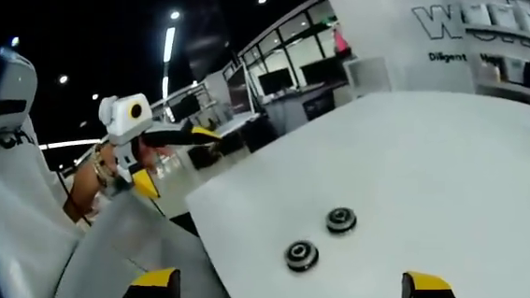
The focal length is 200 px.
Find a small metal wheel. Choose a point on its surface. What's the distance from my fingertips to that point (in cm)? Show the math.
Where the fingertips would meet: at (297, 267), depth: about 12.5 cm
Small metal wheel: at (302, 255), depth: about 22.9 cm
Ahead = object depth - fingertip depth = 22.9 - 12.5 = 10.4 cm
Right of the fingertips: about 1.0 cm
Down from the fingertips: about 3.4 cm
Distance = sqrt(ahead^2 + right^2 + down^2) = sqrt(10.4^2 + 1.0^2 + 3.4^2) = 11.0 cm
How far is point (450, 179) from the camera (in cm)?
26.3
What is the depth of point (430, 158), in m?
0.335
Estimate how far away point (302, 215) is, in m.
0.332
